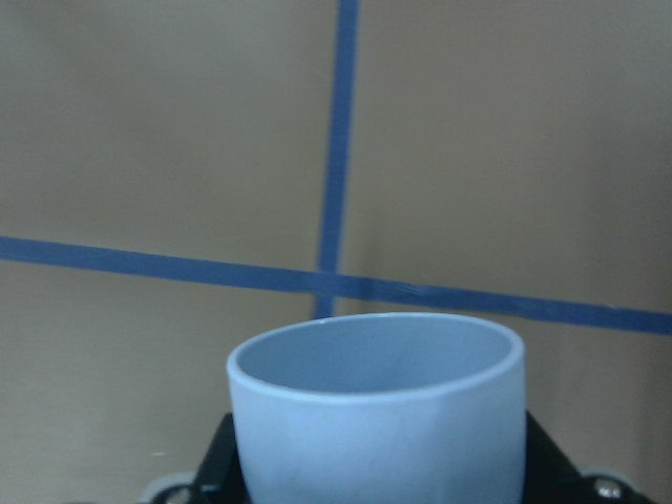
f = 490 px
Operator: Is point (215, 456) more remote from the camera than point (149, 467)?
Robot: Nope.
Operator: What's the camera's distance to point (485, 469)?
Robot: 12.4cm.
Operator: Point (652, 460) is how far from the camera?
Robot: 21.3cm.
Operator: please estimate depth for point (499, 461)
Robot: 12.6cm.
